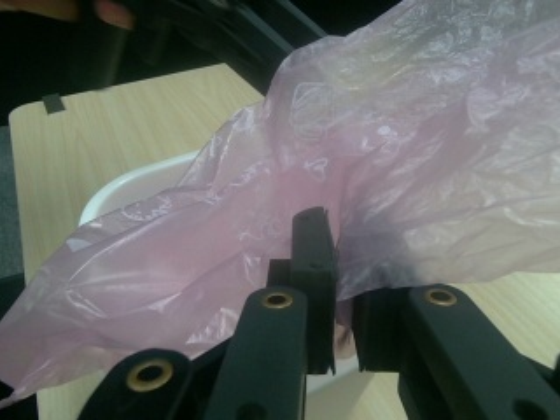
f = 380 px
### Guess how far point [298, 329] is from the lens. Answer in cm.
6.4 cm from the camera.

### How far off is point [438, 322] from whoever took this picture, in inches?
Estimated at 2.5 in.

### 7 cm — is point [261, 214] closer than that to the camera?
no

